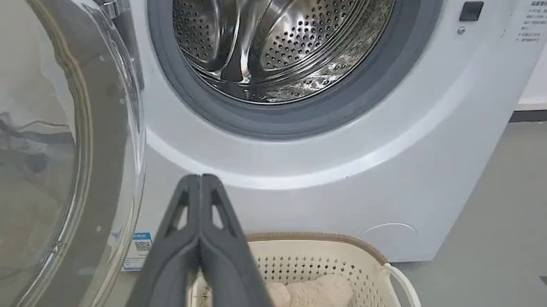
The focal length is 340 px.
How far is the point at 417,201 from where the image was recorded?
600mm

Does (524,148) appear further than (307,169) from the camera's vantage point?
Yes

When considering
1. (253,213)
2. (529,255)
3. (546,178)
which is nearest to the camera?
(253,213)

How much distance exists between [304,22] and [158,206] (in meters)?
0.53

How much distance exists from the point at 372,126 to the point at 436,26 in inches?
5.74

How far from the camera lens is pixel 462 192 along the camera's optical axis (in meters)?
0.60

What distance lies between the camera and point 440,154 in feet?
1.79

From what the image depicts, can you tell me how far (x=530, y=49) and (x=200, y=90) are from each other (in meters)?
0.41

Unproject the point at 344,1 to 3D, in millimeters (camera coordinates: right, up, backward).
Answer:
(147, 321, -766)

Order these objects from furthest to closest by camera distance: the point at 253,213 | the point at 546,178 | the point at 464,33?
the point at 546,178 > the point at 253,213 > the point at 464,33

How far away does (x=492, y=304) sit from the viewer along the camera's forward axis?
67.7 centimetres

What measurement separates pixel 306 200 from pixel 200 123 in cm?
21.2

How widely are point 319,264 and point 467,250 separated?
366 millimetres

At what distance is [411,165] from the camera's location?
0.55 meters

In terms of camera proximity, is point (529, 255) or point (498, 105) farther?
point (529, 255)

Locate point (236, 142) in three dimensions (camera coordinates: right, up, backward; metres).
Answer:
(-0.055, 0.015, -0.506)

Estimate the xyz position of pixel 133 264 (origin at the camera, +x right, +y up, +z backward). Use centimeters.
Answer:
(-26.1, -20.9, -60.1)

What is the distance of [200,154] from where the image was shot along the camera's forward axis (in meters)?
0.51

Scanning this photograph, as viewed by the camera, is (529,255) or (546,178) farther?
(546,178)

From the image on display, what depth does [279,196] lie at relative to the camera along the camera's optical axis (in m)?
0.55

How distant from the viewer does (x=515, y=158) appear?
1.05 meters

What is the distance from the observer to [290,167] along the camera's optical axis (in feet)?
1.78

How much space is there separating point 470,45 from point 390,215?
28.0 centimetres
